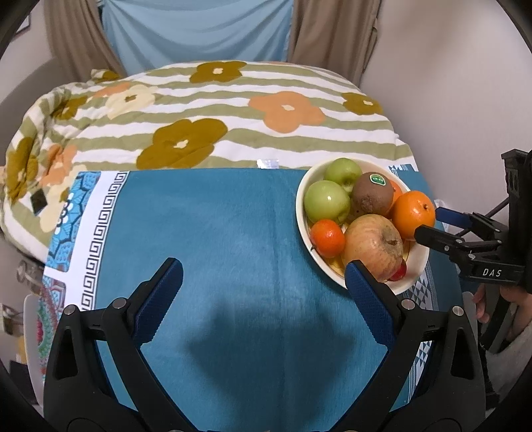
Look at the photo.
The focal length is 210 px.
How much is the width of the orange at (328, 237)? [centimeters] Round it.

3

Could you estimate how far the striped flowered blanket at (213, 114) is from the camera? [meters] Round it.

0.65

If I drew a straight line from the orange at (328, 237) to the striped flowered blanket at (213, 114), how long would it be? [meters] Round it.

0.62

